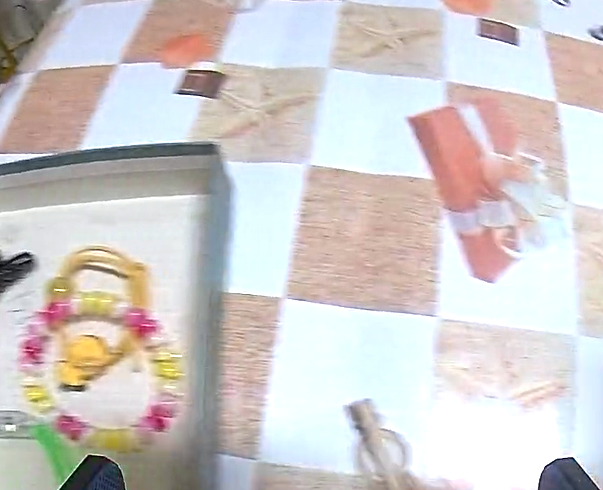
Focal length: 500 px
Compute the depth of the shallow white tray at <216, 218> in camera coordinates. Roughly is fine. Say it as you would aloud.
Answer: twenty centimetres
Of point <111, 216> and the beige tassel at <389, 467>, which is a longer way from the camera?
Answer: point <111, 216>
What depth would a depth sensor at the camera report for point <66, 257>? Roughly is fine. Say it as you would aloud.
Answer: twenty-two centimetres
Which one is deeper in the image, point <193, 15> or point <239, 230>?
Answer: point <193, 15>
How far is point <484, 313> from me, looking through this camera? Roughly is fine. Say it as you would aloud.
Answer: twenty centimetres
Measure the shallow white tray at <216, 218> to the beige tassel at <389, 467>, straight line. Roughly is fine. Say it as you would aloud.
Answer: twelve centimetres
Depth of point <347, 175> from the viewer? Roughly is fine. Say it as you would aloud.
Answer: twenty-three centimetres
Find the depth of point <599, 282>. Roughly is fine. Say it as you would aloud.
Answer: twenty centimetres
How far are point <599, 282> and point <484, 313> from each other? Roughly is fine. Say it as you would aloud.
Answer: six centimetres
